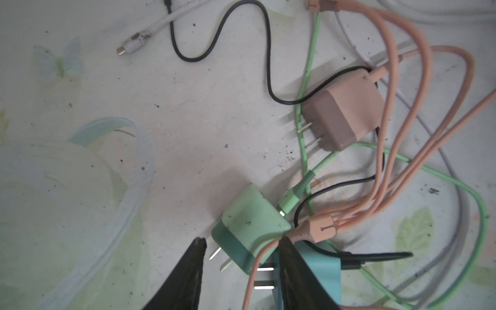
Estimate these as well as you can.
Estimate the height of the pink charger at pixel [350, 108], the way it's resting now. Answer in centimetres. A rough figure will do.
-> 3 centimetres
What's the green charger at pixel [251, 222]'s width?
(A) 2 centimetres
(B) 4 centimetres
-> (B) 4 centimetres
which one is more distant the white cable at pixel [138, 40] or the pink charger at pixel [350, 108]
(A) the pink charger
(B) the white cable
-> (B) the white cable
